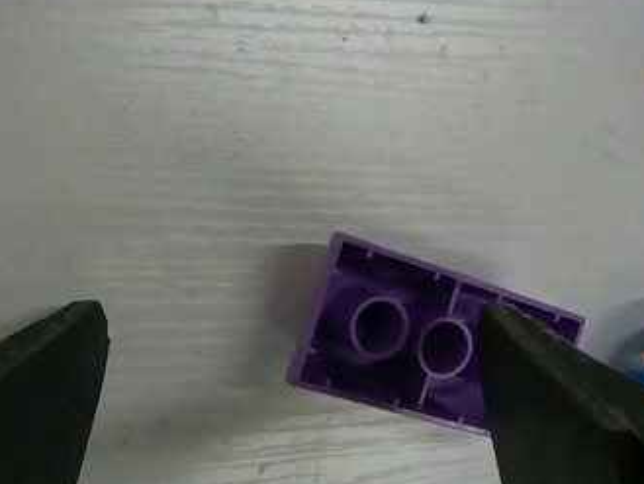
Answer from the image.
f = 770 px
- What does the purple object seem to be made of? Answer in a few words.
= Hard, smooth plastic
- How far is the flat purple brick located at (429,332) displaced sideways from the gripper fingers? I need it in centimetres. Just the number. Count right as positive.
= +2.6
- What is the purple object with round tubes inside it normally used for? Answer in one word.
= Building
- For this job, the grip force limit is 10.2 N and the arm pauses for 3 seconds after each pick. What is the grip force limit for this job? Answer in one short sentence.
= The grip force limit is 10.2 N.
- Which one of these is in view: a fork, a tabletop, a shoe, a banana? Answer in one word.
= Tabletop
